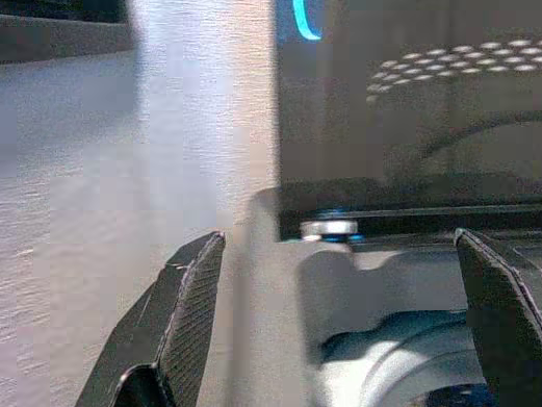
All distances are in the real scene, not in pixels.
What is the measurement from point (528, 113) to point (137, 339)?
38.5cm

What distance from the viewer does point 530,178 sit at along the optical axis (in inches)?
14.87

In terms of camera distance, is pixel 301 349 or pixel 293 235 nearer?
pixel 301 349

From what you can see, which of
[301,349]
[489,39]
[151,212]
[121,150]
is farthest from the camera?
[151,212]

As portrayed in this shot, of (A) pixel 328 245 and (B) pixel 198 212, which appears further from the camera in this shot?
(B) pixel 198 212

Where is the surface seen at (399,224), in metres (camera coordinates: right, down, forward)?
(0.117, 0.019, 0.381)

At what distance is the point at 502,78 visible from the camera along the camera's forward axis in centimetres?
34.4

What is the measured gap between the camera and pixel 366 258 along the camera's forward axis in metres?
0.348

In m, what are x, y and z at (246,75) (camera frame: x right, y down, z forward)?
(-0.029, -0.148, 0.489)

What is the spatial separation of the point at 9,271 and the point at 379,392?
0.329 meters

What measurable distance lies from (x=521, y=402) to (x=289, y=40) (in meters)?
0.327

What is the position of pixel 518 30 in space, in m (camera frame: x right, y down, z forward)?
(0.200, -0.139, 0.329)

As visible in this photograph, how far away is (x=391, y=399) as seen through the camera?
41.2 centimetres

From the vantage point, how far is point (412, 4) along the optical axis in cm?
32.8

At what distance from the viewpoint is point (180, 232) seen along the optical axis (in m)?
0.559

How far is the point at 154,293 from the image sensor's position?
0.275 ft

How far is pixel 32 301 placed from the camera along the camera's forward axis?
0.848ft

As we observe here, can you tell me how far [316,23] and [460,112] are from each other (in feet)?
0.472

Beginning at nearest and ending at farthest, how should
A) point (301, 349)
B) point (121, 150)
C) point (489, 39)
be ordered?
point (301, 349)
point (489, 39)
point (121, 150)

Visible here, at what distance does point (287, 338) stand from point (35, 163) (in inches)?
7.30

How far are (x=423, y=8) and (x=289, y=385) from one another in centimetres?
29.4

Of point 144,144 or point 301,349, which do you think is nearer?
point 301,349

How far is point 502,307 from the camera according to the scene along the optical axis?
0.273ft
